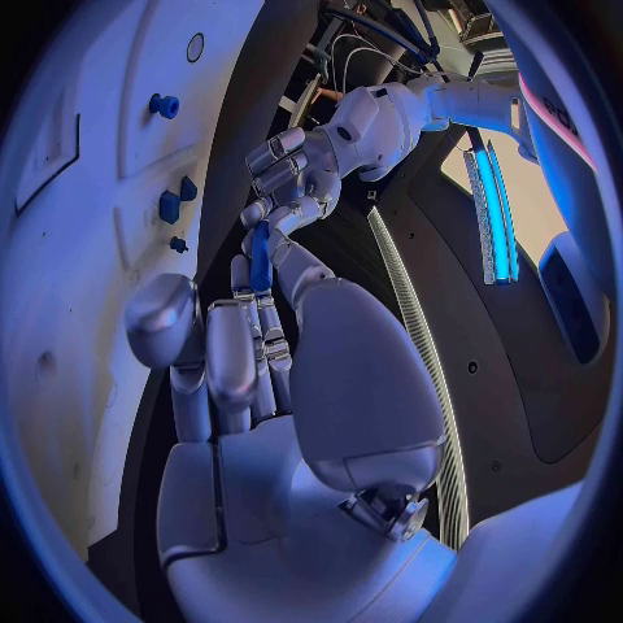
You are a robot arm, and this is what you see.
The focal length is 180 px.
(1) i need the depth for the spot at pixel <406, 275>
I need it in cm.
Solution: About 195.3 cm.
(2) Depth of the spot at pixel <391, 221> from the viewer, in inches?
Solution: Close to 93.6 in.
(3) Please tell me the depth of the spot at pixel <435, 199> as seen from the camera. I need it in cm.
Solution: I'd estimate 164.9 cm.
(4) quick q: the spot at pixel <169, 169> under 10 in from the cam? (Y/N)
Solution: Y.
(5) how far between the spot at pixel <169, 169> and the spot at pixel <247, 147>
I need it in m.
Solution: Just about 0.341 m.
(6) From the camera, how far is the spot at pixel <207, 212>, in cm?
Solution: I'd say 29.8 cm.
